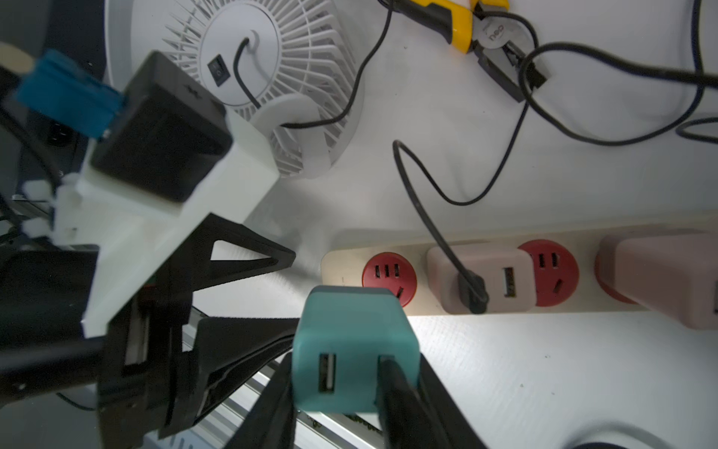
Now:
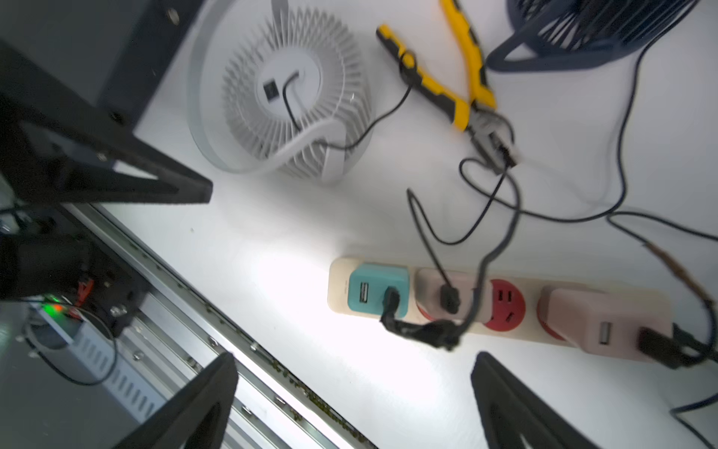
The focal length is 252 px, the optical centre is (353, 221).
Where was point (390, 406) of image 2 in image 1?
hidden
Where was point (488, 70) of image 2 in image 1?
out of view
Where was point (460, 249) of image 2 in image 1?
[481, 207]
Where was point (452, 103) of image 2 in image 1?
[447, 14]
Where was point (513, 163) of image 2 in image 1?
[539, 81]
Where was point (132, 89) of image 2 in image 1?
hidden
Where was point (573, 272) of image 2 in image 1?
[637, 212]
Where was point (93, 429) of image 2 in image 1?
out of view
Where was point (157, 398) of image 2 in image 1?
hidden
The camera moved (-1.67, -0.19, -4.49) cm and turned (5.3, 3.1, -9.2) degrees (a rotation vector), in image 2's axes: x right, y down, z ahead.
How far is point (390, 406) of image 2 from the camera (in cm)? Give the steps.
In image 1: hidden, so can't triangulate
Depth by eye ≈ 23.3 cm
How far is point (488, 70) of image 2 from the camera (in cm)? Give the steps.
In image 1: out of view, so can't triangulate
Depth by eye ≈ 23.8 cm
